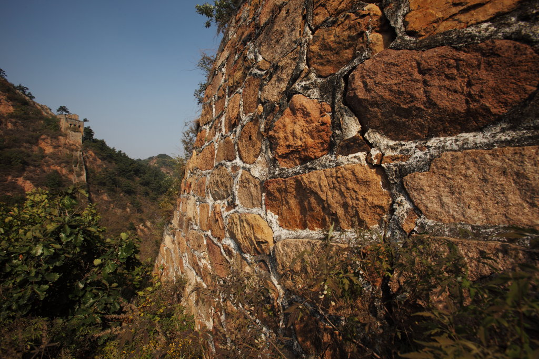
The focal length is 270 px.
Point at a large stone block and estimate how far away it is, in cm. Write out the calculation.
Position in the image: (329, 198)
Opposite edges: (266, 202), (388, 193)
Size in the image = √((388 − 266)² + (202 − 193)²) = 122 px
Real size ≈ 45.0 cm
Depth = focal length × real size ÷ size in the image = 270 × 45.0 ÷ 122 = 99.6 cm
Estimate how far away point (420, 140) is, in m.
0.832
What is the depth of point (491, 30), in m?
0.721
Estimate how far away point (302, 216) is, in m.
1.132
